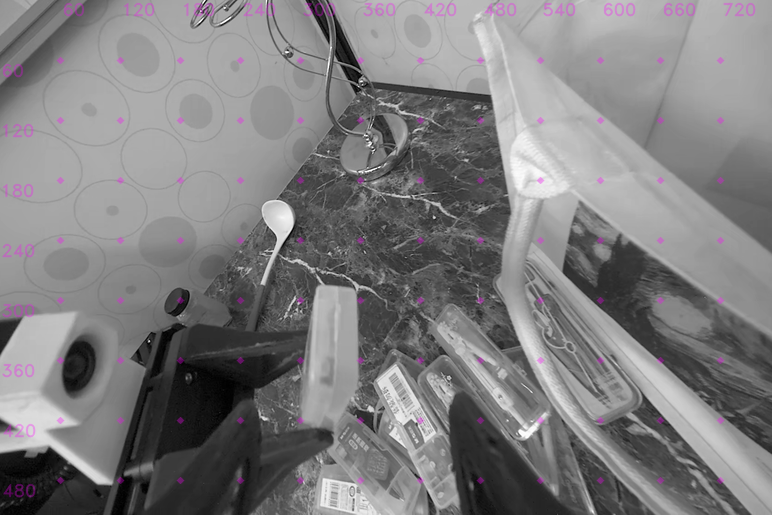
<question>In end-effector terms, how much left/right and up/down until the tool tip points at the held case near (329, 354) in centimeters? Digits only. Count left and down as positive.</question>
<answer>[+1.0, +0.0]</answer>
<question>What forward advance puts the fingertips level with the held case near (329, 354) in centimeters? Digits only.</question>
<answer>2.2</answer>
